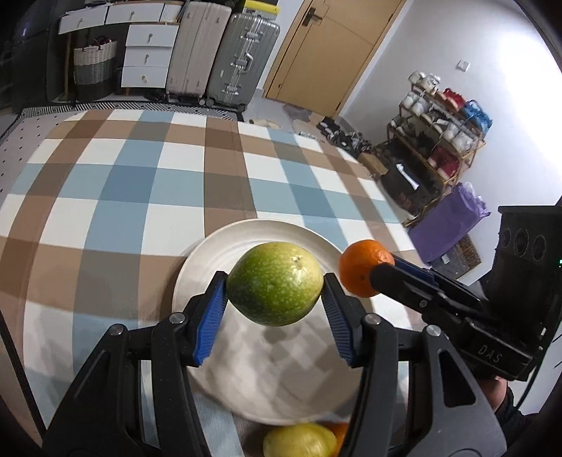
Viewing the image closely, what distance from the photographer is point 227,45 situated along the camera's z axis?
3.376 feet

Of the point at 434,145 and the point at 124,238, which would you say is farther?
the point at 434,145

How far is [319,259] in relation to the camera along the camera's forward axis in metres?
0.241

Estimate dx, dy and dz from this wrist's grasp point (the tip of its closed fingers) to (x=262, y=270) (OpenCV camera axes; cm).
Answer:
(-0.5, -1.1, -3.1)

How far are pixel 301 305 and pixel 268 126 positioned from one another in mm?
1548

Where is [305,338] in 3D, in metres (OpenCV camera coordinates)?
(0.029, 0.113, 0.182)

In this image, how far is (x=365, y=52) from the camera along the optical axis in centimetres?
160.6

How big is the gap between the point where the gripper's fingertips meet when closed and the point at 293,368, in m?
0.102

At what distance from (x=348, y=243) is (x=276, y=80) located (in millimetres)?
2022

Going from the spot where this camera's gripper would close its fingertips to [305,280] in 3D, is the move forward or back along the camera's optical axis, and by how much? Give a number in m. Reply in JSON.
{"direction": "back", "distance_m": 0.030}

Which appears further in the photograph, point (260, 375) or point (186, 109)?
point (186, 109)

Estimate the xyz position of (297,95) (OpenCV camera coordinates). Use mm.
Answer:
(233, -1285, 1958)

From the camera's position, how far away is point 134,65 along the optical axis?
0.924 meters

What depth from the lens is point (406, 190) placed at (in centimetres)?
79.7

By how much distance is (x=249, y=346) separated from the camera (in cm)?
15.9

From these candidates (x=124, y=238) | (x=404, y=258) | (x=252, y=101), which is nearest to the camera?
(x=124, y=238)

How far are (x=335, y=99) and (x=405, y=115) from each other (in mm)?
973

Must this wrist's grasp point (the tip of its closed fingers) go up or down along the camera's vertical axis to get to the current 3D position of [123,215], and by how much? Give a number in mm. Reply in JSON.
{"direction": "up", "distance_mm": 40}

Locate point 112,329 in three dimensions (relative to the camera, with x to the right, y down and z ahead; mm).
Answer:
(-68, 45, 62)

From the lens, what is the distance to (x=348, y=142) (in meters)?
1.651

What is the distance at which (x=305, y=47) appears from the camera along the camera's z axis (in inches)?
59.92

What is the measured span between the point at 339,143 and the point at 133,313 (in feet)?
5.752

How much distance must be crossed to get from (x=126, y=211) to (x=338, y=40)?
2292 mm

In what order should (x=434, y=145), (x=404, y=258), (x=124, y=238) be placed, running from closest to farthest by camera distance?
1. (x=124, y=238)
2. (x=404, y=258)
3. (x=434, y=145)

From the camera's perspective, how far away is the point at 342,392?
5.45 inches

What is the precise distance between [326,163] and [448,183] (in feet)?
3.940

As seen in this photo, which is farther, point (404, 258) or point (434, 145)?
point (434, 145)
